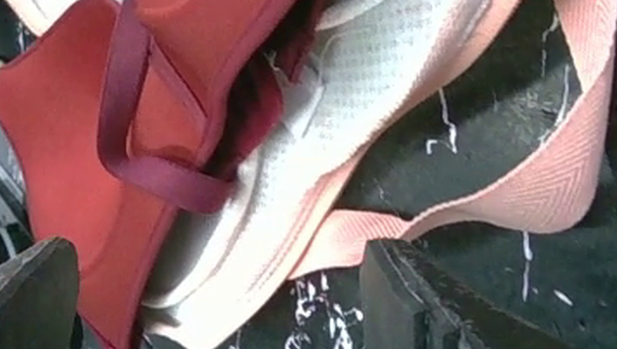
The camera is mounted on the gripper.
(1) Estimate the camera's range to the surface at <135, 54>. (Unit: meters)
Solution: The surface at <135, 54> sits about 0.221 meters away.
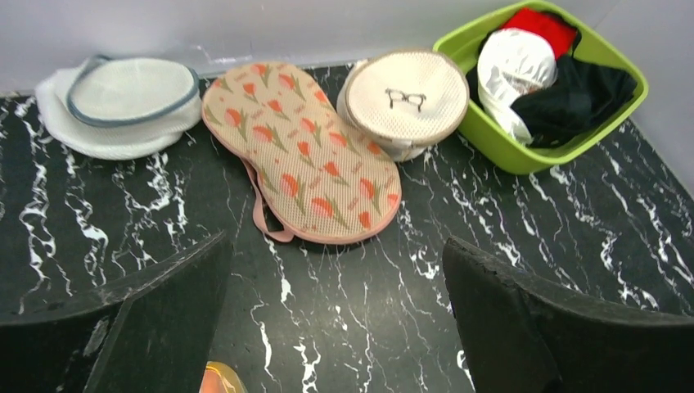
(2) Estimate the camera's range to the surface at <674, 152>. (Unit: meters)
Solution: The surface at <674, 152> sits about 0.653 meters away.
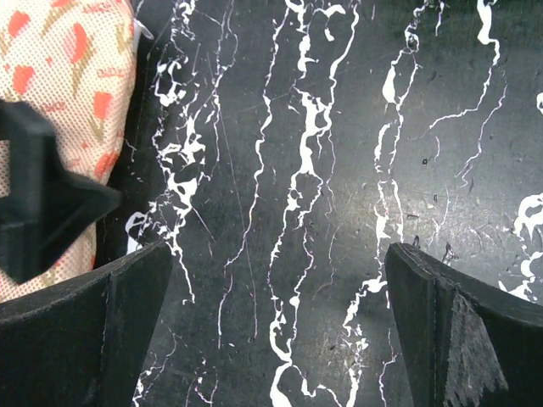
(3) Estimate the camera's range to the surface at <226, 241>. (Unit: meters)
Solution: The surface at <226, 241> sits about 0.280 meters away.
